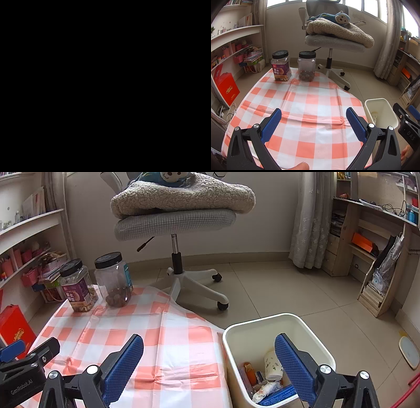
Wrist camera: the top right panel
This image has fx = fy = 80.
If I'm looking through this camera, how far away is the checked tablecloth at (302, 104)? 13.4 inches.
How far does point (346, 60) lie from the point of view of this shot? 49.5 inches.
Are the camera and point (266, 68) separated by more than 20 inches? Yes.
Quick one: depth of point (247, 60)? 32.4 inches.
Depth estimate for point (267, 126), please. 2.7 inches.
